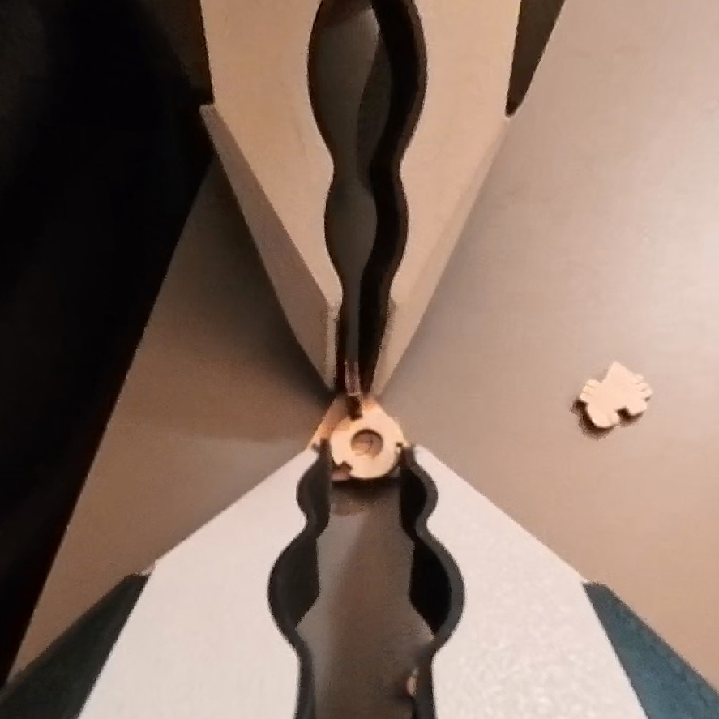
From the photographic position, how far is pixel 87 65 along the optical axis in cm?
20.3

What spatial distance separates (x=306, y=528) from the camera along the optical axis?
0.10 m

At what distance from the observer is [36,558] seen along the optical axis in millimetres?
172

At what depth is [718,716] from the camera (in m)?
0.07

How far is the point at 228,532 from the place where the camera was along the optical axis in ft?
0.33

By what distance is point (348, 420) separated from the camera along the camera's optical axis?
16.0cm

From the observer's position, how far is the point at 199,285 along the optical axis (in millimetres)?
188

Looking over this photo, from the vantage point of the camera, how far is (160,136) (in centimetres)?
21.5

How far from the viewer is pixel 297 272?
14.7 centimetres

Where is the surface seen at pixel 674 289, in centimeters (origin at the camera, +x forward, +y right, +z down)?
(17.6, 8.2, -1.5)
